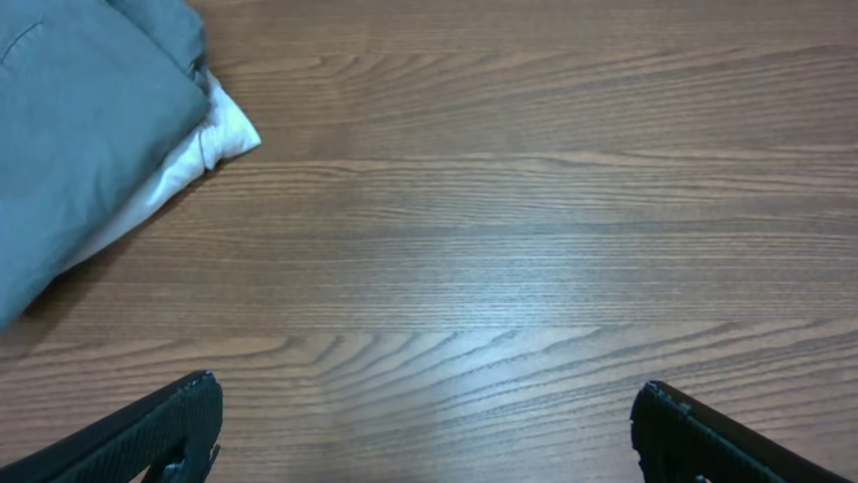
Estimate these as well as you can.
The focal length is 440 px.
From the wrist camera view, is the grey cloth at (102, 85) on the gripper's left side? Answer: yes
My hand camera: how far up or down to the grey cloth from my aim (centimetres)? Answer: up: 3.6 cm
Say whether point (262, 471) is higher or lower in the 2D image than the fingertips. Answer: lower
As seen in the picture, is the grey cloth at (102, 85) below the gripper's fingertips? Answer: no
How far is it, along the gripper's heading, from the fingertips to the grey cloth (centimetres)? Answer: 27.7 cm
